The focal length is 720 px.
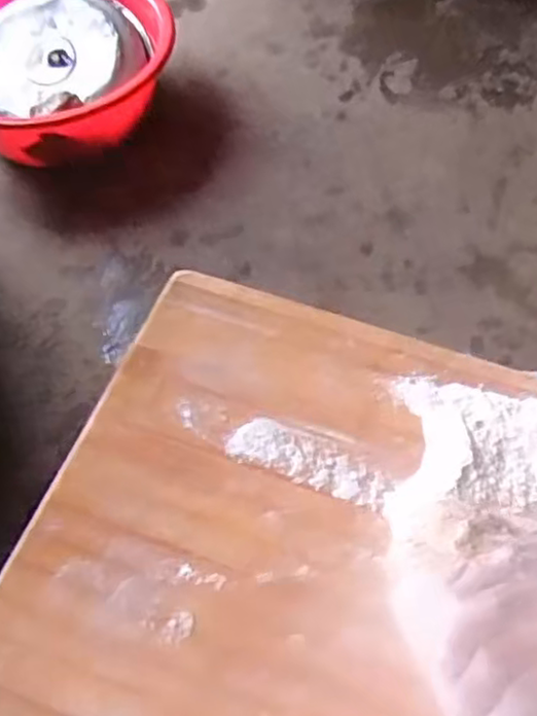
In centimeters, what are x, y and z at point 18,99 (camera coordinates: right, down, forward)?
(-45.7, -47.2, 133.0)

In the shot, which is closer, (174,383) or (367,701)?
(367,701)

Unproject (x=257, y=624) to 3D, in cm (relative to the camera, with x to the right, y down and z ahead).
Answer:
(-0.7, 16.5, 44.6)

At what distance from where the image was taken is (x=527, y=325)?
1.218m

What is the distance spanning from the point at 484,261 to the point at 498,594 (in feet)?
3.256

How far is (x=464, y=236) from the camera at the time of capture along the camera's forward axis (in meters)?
1.324

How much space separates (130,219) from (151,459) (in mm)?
1071

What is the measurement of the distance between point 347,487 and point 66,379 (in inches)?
33.46

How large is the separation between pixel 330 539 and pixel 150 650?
0.429 feet

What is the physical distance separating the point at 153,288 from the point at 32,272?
0.704ft

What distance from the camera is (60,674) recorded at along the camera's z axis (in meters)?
0.430

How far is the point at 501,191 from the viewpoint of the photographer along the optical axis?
140.1cm

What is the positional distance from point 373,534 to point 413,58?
146.3 cm

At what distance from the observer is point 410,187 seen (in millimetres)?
1450

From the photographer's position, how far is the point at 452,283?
1.241 meters

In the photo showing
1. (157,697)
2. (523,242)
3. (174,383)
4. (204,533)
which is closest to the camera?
(157,697)

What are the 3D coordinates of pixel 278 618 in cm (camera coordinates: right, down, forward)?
(0.6, 16.3, 44.9)

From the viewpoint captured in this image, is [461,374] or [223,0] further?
[223,0]

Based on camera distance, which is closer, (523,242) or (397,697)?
(397,697)

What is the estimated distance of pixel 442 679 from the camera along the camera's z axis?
0.373 meters

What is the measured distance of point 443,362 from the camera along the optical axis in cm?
54.7

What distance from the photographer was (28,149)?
134.0 centimetres

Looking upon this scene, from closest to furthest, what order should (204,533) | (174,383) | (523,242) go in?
(204,533)
(174,383)
(523,242)
